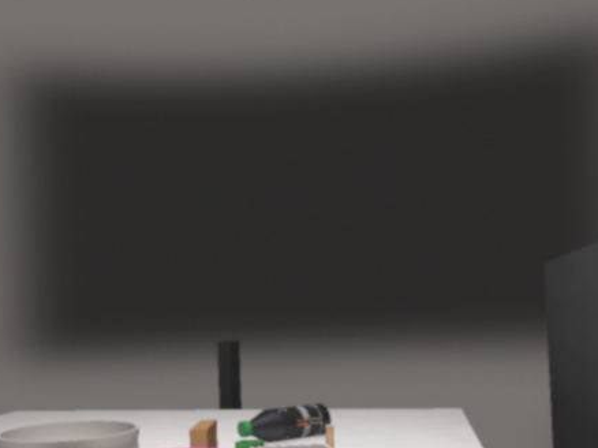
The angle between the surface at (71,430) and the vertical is 9°.
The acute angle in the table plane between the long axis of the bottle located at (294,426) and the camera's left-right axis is 37°.
